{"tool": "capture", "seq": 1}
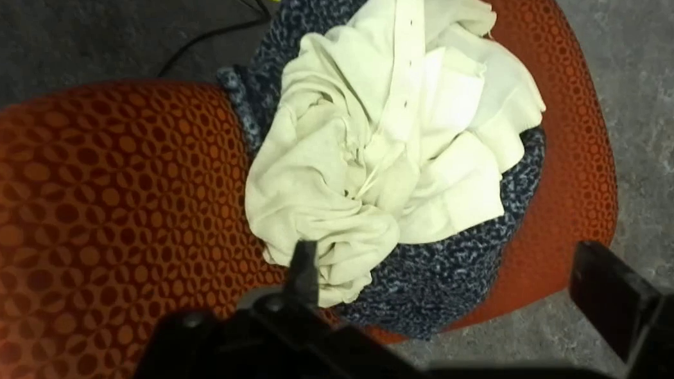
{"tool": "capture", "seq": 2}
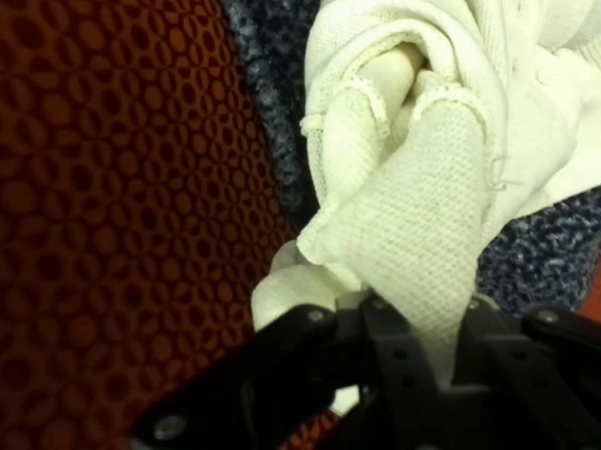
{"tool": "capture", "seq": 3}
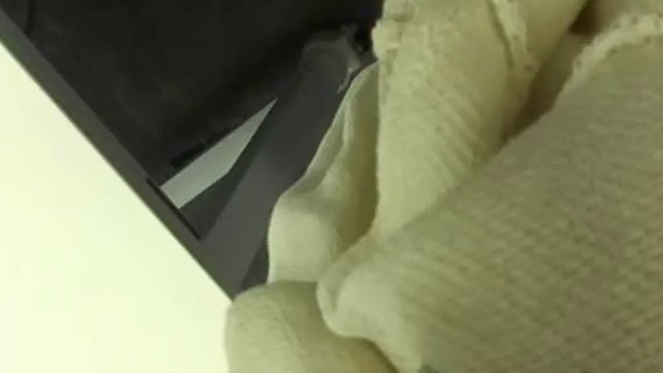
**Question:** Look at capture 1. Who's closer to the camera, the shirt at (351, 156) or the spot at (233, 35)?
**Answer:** The shirt at (351, 156).

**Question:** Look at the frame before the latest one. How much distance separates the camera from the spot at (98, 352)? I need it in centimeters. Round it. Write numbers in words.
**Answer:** Twenty centimetres.

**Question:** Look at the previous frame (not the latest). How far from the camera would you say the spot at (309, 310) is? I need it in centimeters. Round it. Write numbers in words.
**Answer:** Twelve centimetres.

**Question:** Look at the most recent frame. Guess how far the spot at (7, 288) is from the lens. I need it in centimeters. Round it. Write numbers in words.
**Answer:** Seventy-eight centimetres.

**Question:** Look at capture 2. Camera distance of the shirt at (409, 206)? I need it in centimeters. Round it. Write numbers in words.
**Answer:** Fourteen centimetres.

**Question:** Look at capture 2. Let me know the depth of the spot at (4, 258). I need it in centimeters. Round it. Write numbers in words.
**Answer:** Seventeen centimetres.

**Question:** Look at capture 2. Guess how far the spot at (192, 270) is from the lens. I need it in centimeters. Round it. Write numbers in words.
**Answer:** Twenty-six centimetres.

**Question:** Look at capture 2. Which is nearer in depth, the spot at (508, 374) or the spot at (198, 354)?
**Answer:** The spot at (508, 374).

